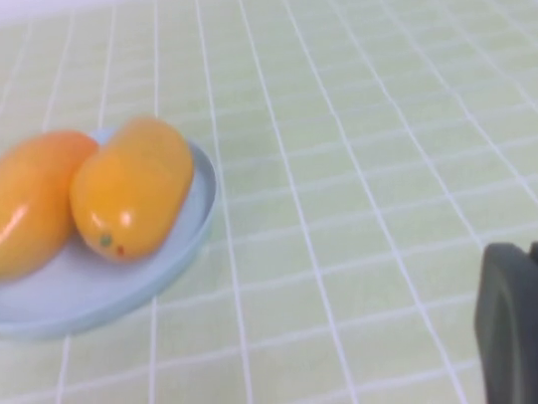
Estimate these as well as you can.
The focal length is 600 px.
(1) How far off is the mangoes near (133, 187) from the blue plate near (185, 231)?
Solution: 5.6 cm
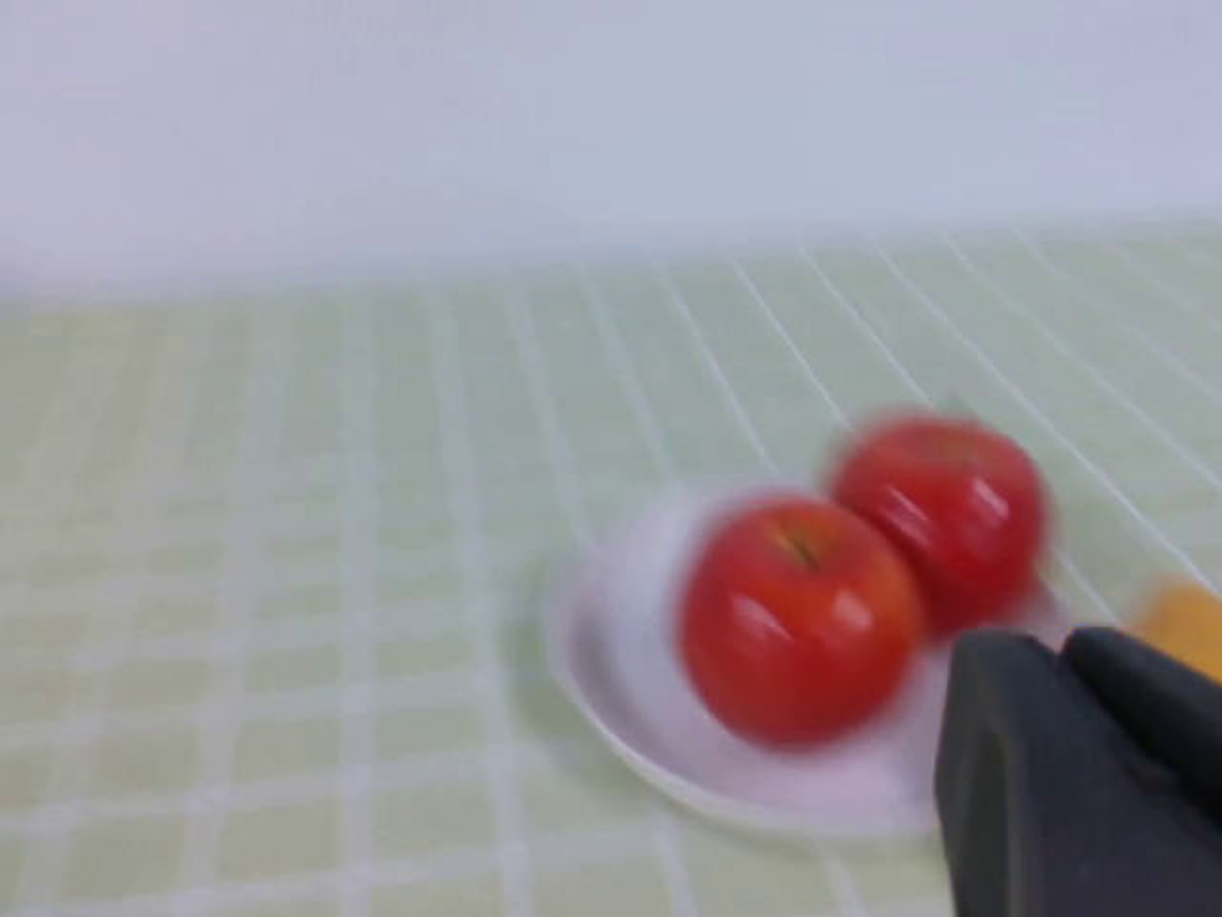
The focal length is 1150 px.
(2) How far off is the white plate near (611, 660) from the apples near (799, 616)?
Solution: 10.8 cm
